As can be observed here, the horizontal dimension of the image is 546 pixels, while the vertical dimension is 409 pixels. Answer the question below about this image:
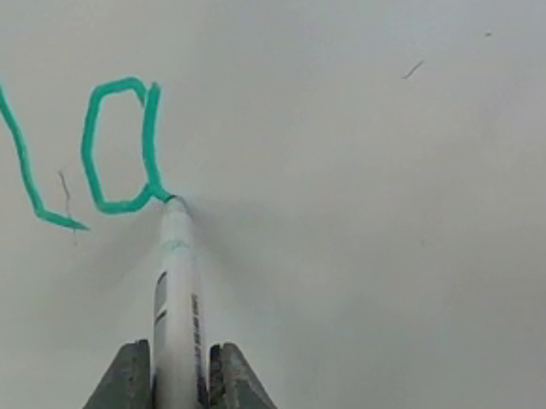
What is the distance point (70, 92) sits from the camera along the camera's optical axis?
0.610 feet

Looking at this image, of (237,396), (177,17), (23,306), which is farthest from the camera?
(23,306)

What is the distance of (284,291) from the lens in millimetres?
219

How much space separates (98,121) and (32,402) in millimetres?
103

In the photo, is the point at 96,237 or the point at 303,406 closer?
the point at 96,237

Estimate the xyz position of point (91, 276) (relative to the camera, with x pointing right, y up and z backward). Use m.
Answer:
(-0.050, -0.020, -0.217)

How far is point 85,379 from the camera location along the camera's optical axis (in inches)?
9.44

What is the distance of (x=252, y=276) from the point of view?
8.51 inches

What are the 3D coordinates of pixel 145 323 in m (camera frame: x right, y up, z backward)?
(-0.037, -0.034, -0.227)

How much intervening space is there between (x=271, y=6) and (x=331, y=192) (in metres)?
0.048

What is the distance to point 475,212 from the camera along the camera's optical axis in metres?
0.204

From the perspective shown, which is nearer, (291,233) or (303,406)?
(291,233)

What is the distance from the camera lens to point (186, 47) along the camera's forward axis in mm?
180

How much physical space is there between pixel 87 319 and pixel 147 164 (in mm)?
57

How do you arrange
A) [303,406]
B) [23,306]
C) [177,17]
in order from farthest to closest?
[303,406]
[23,306]
[177,17]

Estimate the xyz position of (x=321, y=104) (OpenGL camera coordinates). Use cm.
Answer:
(1.0, 2.2, -18.8)

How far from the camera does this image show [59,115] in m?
0.189

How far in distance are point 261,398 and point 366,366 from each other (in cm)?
12.9

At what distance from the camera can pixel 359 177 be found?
19.8 centimetres

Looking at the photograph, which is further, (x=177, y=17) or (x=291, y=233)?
(x=291, y=233)

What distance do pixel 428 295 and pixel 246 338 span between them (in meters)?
0.052

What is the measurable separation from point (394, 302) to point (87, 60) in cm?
10.3

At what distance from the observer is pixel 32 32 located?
0.585 feet
